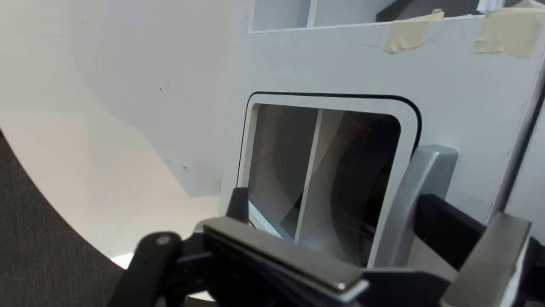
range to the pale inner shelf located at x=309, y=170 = 27.6 centimeters.
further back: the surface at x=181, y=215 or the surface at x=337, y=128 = The surface at x=181, y=215.
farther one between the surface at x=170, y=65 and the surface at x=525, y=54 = The surface at x=170, y=65.
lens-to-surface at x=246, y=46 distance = 34.3 centimeters.
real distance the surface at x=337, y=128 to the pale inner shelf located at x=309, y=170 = 4.4 centimeters.
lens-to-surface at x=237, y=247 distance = 9.8 centimeters.
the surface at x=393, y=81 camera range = 18.6 centimeters.
